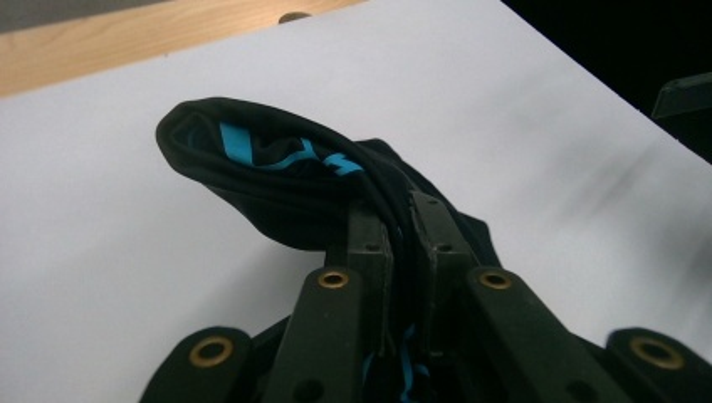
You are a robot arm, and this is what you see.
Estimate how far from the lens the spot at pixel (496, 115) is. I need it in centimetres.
~34.8 cm.

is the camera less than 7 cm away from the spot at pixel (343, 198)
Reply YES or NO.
NO.

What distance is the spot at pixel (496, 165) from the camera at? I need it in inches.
~12.4 in.

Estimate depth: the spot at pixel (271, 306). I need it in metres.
~0.216 m.

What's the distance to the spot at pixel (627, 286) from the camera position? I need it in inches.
~10.9 in.

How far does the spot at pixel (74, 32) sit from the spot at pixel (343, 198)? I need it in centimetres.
~35.0 cm.

